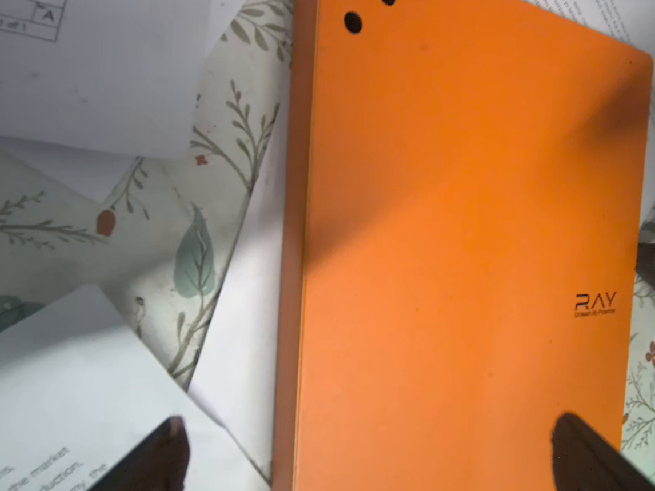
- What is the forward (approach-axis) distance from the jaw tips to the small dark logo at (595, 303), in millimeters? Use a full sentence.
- Ignoring sideways offset, the small dark logo at (595, 303) is ahead of the fingertips along the gripper's axis by 123 millimeters.
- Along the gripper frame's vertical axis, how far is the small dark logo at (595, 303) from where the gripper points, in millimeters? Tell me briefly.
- It's 61 millimeters down.
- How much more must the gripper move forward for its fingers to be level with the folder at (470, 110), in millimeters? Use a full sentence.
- Along the tool axis, the folder at (470, 110) sits beyond the tool tip by 119 millimeters.
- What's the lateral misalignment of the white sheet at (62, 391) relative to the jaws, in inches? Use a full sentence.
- The arm's lateral step to align the jaws with the white sheet at (62, 391) is 3.9 inches left.
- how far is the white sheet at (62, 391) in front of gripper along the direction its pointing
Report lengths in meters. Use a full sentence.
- Looking down the gripper's axis, the fingertips are behind the white sheet at (62, 391) by 0.029 meters.
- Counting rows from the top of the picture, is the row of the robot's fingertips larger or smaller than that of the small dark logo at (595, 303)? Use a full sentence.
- The row number is larger for the robot's fingertips.
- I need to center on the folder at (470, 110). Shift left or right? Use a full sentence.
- With the gripper as reference, the folder at (470, 110) sits to the right.
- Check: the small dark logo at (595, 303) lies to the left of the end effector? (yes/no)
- no
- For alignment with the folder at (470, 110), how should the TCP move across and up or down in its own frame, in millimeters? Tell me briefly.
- Move the gripper 49 millimeters right and 49 millimeters up.
